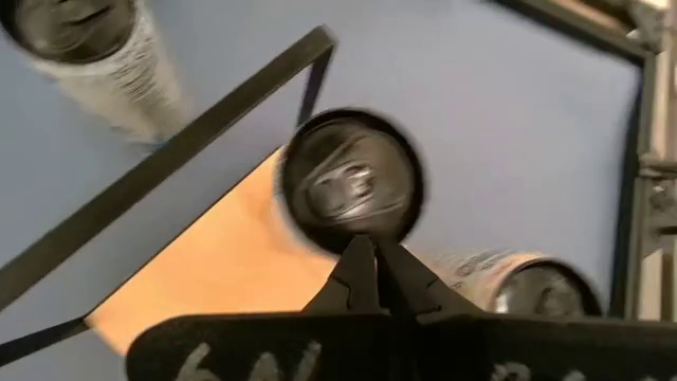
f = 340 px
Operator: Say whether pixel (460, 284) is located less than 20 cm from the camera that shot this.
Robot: yes
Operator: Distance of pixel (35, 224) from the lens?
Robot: 25.8 cm
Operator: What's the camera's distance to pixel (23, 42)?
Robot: 14.5 cm
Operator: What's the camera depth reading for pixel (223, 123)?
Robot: 13.4 cm
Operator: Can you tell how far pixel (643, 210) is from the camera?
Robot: 39.1 cm
